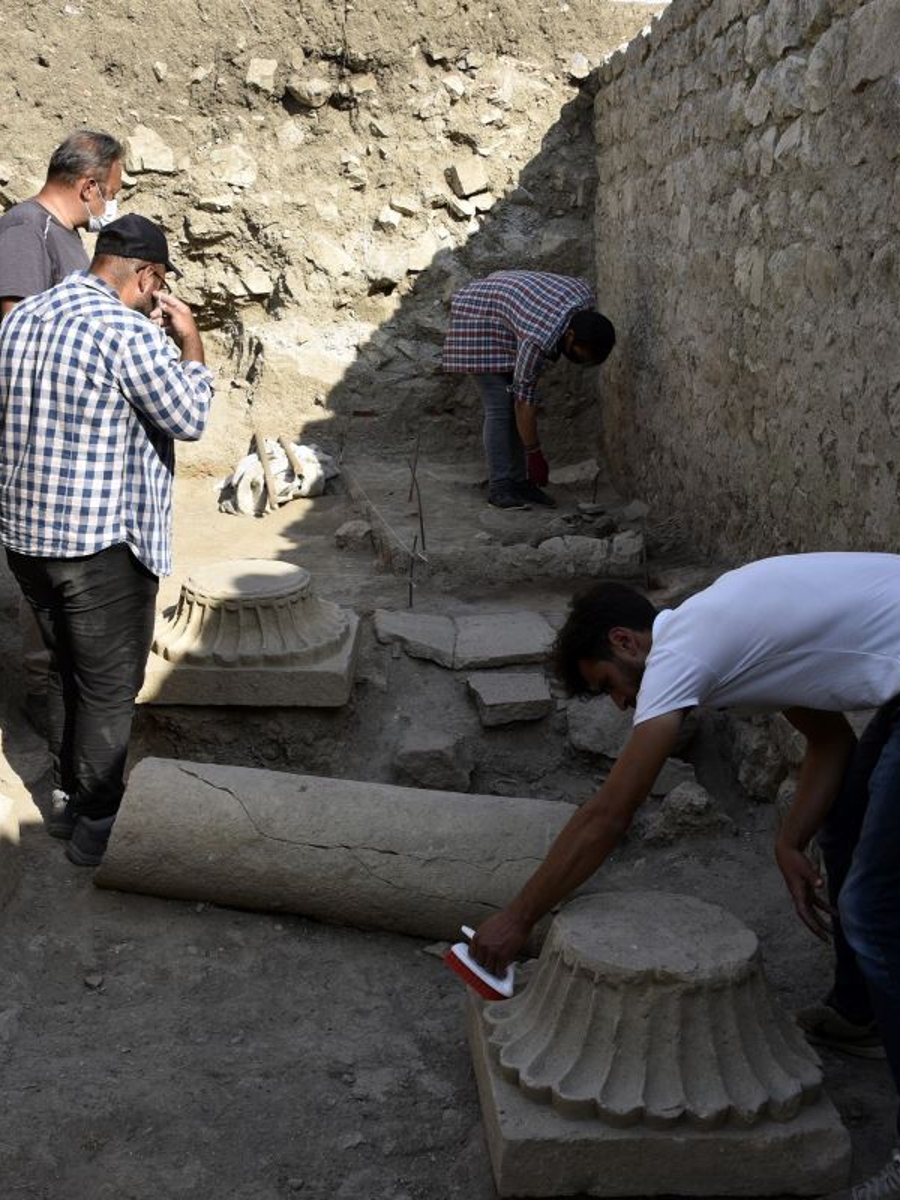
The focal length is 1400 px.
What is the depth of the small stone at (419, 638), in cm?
579.3
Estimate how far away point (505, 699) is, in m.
5.215
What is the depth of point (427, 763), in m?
5.082
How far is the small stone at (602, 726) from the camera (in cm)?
518.4
